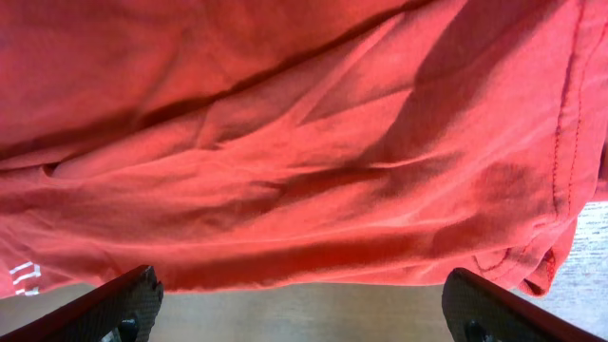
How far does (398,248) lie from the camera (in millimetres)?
182

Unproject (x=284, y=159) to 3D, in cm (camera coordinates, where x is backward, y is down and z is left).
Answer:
(-17.4, -0.6, 0.9)

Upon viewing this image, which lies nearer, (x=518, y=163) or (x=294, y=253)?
(x=518, y=163)

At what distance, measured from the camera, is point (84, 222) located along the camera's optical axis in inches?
9.24

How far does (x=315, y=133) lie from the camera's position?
0.16 m

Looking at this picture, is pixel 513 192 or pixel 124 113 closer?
pixel 513 192

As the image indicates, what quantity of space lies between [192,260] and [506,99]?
0.23 m

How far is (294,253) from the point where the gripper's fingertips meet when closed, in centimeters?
11.7

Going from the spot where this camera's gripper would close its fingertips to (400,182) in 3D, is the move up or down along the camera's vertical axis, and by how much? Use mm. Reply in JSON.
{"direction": "up", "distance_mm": 28}

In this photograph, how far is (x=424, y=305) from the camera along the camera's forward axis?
20.9cm

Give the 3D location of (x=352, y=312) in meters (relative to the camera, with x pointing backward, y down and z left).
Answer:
(-0.233, 0.108, -0.039)

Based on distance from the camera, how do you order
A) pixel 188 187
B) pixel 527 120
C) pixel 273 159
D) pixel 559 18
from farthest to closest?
pixel 188 187
pixel 273 159
pixel 527 120
pixel 559 18

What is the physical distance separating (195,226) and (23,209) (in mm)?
154

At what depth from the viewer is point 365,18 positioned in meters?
0.13

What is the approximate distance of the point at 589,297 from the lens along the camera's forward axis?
0.567 ft

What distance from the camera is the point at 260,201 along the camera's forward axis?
191mm

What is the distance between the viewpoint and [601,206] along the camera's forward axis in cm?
14.6

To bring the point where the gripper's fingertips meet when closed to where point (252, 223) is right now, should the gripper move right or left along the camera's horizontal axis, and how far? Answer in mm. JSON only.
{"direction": "left", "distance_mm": 31}

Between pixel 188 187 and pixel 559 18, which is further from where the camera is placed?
pixel 188 187

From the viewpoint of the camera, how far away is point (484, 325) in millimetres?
76

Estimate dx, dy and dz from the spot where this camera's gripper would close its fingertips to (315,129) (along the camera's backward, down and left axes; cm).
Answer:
(-6.6, -5.6, -0.8)

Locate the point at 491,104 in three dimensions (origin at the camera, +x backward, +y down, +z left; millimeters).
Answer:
(-133, -28, -83)

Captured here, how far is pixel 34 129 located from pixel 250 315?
8.64 inches

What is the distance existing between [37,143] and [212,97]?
0.15 m

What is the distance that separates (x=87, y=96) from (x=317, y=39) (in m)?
0.15

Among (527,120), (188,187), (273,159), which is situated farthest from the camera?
(188,187)

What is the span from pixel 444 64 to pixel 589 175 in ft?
0.27
